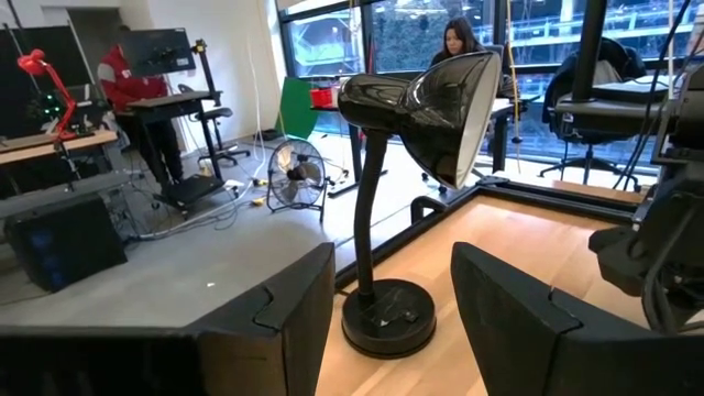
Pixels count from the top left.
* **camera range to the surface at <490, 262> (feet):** 0.3
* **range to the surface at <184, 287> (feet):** 6.9
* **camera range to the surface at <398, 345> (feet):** 1.4
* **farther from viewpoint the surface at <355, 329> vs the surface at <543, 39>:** surface at <543, 39>
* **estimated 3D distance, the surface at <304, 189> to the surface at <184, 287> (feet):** 3.9
